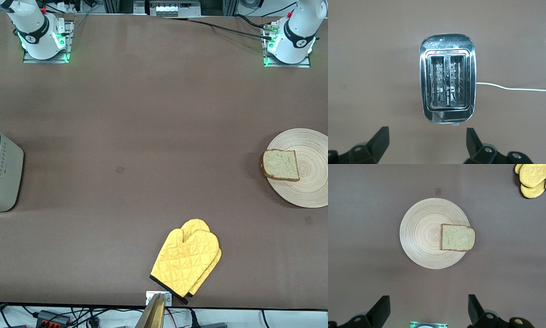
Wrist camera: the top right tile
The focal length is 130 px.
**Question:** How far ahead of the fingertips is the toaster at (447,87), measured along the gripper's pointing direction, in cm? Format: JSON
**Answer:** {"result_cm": 20.4}

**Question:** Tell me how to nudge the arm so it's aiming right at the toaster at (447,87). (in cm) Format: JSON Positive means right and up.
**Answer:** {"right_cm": 3.8, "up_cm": 2.2}

